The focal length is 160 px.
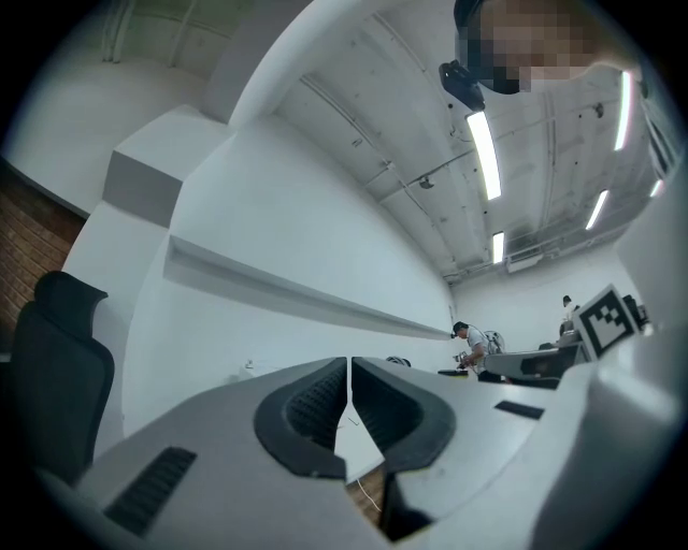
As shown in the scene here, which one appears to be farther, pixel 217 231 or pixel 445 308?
pixel 445 308

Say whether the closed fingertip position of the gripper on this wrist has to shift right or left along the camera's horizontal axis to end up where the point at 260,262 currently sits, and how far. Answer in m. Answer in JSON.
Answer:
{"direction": "left", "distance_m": 0.431}

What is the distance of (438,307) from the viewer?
2772mm

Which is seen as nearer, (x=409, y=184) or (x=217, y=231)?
(x=217, y=231)

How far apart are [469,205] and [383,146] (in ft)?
6.017

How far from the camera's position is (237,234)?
70.5cm

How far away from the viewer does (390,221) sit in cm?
227.9

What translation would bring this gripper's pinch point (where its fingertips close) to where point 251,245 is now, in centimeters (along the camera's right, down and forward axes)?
(-48.1, -20.0, 63.5)

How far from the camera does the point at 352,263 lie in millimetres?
1288

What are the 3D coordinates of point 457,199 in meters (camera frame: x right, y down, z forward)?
(1.848, -1.237, 2.199)

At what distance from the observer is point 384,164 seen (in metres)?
1.695

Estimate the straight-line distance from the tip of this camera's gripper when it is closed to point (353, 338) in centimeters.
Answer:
123.6

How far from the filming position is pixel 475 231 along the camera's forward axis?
2.725 meters

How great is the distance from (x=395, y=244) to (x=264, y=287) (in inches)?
68.00

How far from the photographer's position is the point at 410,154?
1662 mm

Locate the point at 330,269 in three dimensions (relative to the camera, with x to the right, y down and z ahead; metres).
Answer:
(-0.096, -0.037, 1.100)

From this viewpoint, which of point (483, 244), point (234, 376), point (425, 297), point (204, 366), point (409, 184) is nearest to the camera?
point (204, 366)

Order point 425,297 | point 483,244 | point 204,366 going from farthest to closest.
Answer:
point 483,244, point 425,297, point 204,366

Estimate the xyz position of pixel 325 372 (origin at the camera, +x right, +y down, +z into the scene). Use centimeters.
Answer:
(-1.1, 5.7, 8.5)

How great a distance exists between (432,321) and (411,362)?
857mm

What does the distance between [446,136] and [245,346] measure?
2721mm

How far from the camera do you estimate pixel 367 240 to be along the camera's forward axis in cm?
159.2

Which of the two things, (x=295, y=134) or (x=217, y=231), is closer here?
(x=217, y=231)

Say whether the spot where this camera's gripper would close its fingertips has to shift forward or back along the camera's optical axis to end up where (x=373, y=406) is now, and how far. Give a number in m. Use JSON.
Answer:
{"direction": "back", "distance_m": 0.033}

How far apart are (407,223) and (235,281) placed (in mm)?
2566

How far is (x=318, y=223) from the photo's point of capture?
1158 mm

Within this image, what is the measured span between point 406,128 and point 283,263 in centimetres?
199.8
